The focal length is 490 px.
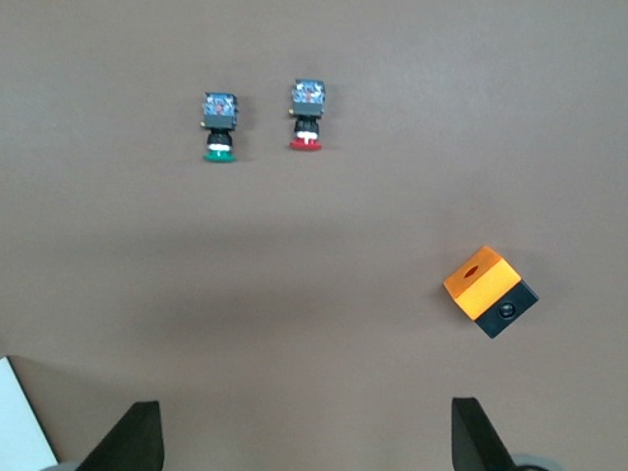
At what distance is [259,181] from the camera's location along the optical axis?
0.609 meters

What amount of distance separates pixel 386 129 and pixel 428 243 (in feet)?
0.492

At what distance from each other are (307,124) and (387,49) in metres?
0.129

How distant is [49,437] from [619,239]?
797 millimetres

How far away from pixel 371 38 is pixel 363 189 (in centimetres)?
17.6

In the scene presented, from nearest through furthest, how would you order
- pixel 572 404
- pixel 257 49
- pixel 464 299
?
pixel 464 299, pixel 257 49, pixel 572 404

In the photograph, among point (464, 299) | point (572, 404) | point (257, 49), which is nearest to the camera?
point (464, 299)

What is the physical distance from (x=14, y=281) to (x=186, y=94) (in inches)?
13.18

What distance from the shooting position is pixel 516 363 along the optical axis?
0.626m

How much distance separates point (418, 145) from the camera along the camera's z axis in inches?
23.05

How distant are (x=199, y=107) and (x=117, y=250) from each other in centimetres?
21.0

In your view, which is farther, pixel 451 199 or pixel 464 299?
pixel 451 199

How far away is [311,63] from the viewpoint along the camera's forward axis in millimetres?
578

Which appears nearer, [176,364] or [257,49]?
[257,49]

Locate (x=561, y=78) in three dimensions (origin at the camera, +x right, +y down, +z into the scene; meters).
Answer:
(0.289, -0.185, 0.557)

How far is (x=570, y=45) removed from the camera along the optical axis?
1.803 feet

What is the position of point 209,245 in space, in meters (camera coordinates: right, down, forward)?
(-0.131, 0.012, 0.629)

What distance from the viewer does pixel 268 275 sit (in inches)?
24.81

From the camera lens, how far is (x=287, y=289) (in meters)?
0.632

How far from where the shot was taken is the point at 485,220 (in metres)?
0.595

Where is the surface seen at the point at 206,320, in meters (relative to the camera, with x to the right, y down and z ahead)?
(-0.138, 0.109, 0.647)

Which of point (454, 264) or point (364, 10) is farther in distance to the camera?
point (454, 264)

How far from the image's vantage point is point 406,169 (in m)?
0.592
